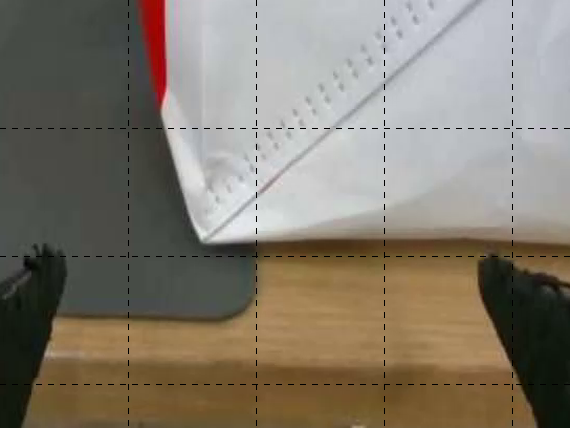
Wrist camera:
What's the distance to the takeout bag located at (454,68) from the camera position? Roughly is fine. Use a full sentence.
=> The takeout bag located at (454,68) appears at a camera distance of 164 millimetres.
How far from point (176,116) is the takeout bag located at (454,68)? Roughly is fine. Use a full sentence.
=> The takeout bag located at (454,68) and point (176,116) sit about 92 millimetres from each other.
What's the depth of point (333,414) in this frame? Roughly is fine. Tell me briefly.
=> The distance between the lens and point (333,414) is 168 millimetres.
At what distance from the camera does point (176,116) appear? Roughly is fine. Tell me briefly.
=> The depth of point (176,116) is 182 millimetres.
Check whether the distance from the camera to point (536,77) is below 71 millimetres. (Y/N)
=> N.
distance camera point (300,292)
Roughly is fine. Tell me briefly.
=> The photo places point (300,292) at a depth of 183 millimetres.
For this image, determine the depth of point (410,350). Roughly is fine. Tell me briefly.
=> The camera depth at point (410,350) is 172 millimetres.
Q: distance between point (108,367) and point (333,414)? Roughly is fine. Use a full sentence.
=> Taking depth into account, point (108,367) and point (333,414) are 74 millimetres apart.
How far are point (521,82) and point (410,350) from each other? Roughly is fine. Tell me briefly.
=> The Euclidean distance from point (521,82) to point (410,350) measures 71 millimetres.
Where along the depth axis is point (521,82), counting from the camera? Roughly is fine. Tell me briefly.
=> From the lens, point (521,82) is about 168 millimetres away.
